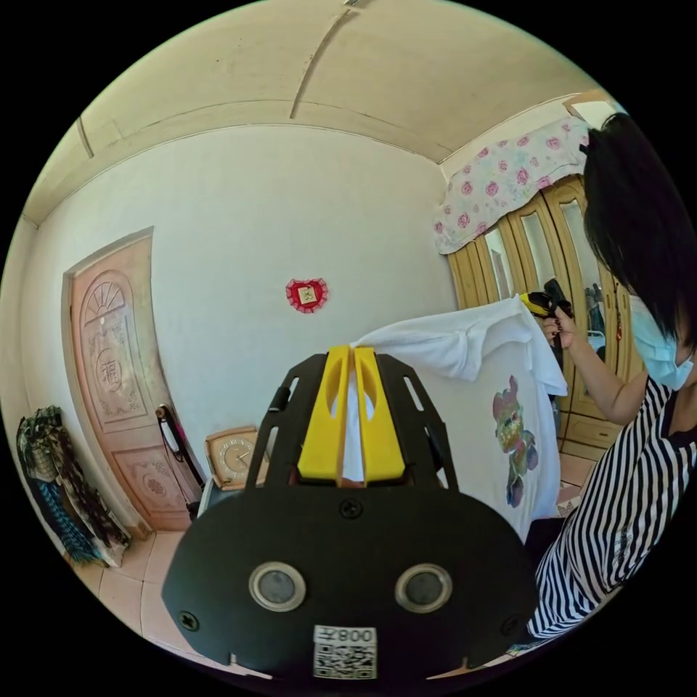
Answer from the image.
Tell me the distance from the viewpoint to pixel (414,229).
1672 millimetres
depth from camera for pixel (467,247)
1550 millimetres
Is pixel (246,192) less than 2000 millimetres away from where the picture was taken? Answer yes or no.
yes
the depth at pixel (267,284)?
1236 millimetres
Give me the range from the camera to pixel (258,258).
1198 millimetres
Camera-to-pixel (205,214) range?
1020 millimetres
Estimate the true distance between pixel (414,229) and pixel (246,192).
1497 millimetres
